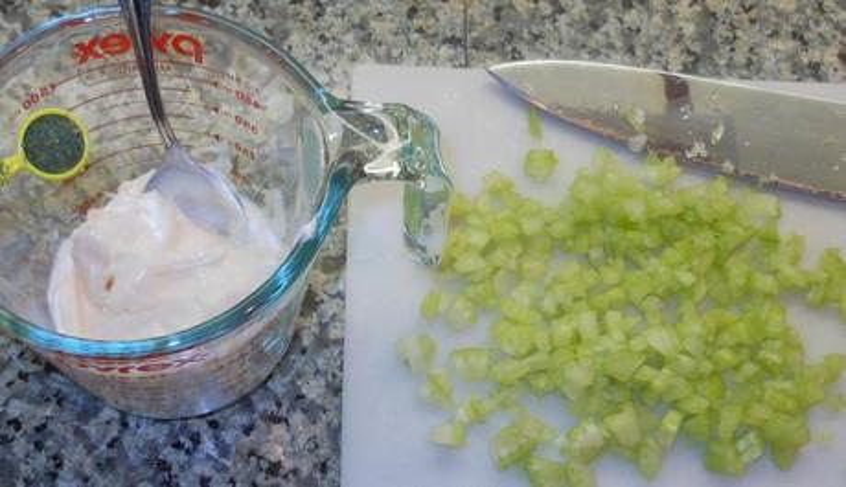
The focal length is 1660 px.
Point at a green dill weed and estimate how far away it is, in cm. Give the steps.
Position in the image: (54, 144)
Opposite edges: (26, 133), (81, 155)
Apparent size = sqrt((81 - 26)^2 + (155 - 133)^2) = 59 px
True size ≈ 2.4 cm
Distance = focal length * true size / apparent size = 1660 * 2.4 / 59 = 67.5 cm
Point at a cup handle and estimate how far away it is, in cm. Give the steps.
Position in the image: (401, 160)
Opposite edges: (361, 101), (442, 249)
Apparent size = sqrt((442 - 361)^2 + (249 - 101)^2) = 169 px
True size ≈ 6.4 cm
Distance = focal length * true size / apparent size = 1660 * 6.4 / 169 = 62.9 cm
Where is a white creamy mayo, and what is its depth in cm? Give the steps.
Position in the image: (153, 269)
Opposite edges: (50, 285), (280, 247)
Apparent size = sqrt((280 - 50)^2 + (285 - 247)^2) = 233 px
True size ≈ 9.0 cm
Distance = focal length * true size / apparent size = 1660 * 9.0 / 233 = 64.1 cm
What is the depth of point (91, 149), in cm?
68.1
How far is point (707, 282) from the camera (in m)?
0.72
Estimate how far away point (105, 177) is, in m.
0.69
